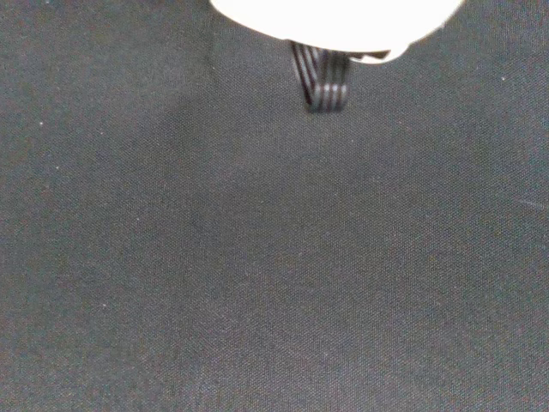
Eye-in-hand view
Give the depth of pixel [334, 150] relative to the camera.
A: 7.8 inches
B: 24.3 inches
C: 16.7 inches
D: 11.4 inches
A
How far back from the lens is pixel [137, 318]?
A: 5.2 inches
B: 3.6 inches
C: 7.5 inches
C
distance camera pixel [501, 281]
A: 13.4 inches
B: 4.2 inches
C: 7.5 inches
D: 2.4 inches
C
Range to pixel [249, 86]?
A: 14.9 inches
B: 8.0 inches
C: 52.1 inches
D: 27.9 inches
B
